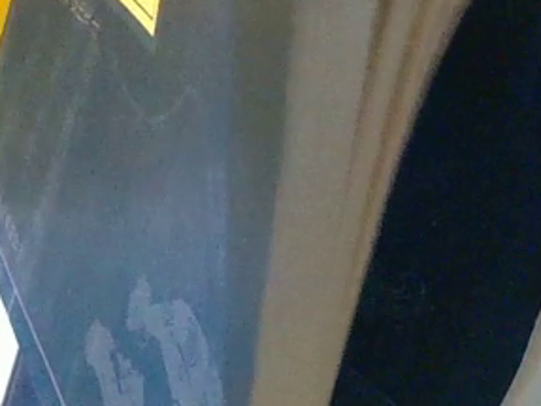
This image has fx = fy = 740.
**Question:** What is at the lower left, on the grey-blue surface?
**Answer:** Pale, smeary scuff marks

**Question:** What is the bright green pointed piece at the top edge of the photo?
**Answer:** The pointed piece at the top edge is yellow, not green.

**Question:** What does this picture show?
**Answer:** It is a blurry close-up of a scuffed grey-blue surface beside a beige band and a very dark area, with a bit of yellow at the top.

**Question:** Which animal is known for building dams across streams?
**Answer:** The beaver

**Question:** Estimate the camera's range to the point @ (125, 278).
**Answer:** 5.4 in

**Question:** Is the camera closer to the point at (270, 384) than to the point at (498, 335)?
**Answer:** Yes

